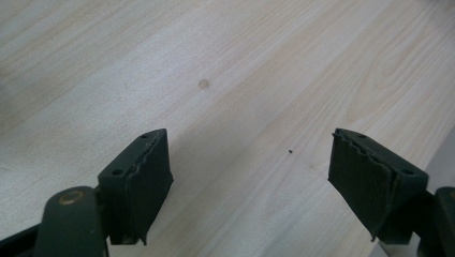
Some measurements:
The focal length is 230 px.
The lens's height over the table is 12.7 cm.
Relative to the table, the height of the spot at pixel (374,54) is 0.0 cm.
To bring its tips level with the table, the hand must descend 2.2 cm.
